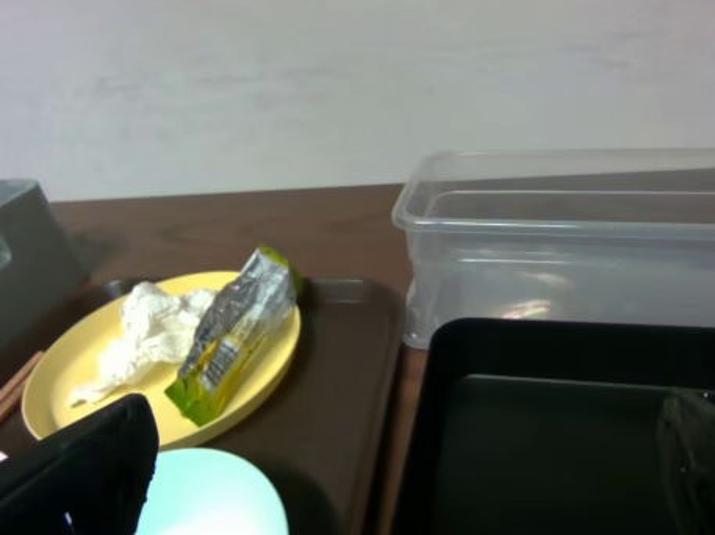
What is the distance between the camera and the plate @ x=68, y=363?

0.360m

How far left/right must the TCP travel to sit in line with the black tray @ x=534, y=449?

Right: 0.076m

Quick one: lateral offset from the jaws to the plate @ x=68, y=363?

Left: 0.236m

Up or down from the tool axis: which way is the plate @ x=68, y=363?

Down

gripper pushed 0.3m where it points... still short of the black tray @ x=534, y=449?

Nope

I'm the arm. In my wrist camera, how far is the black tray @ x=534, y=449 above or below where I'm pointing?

Down: 0.145m

